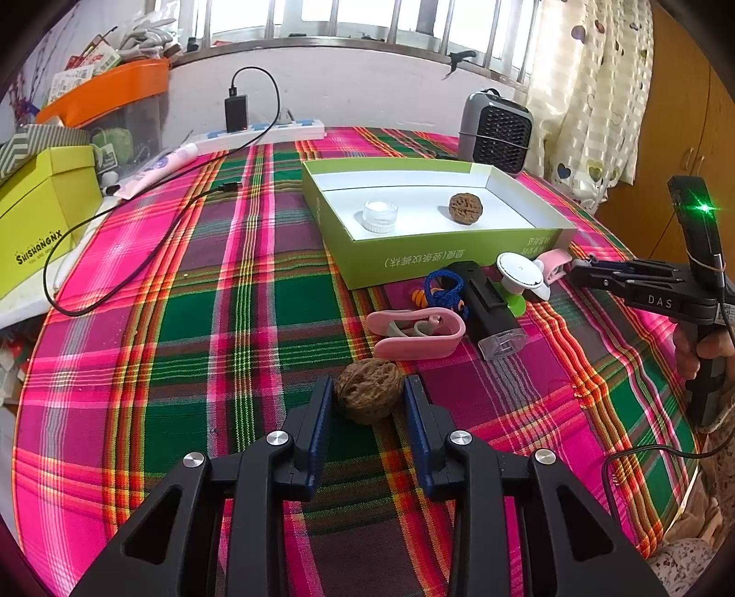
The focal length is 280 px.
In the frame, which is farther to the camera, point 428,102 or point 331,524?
point 428,102

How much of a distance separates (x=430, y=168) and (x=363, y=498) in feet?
1.011

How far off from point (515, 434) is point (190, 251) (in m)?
0.249

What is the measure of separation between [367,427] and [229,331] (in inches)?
3.56

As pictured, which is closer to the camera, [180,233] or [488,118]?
[180,233]

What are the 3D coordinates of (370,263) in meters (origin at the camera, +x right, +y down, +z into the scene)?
(0.002, -0.028, 0.160)

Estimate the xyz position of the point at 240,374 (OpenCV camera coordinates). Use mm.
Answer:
(-63, 31, 129)

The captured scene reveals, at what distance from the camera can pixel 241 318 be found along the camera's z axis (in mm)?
152

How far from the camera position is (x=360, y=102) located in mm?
526

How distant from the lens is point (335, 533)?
0.085 metres

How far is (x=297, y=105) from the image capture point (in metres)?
0.494

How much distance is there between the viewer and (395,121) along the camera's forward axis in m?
0.579

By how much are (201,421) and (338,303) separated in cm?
10.0

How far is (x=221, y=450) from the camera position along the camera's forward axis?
10.2 cm

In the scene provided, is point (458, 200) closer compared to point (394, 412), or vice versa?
point (394, 412)

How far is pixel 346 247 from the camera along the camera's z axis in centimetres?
15.6

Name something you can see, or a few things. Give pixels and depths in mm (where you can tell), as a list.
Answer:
- worktop [184,331]: 140 mm
- small clear jar [379,215]
- blue cord [443,287]
- green box [414,262]: 171 mm
- walnut [369,396]: 104 mm

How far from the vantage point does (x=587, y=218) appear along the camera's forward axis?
362 mm
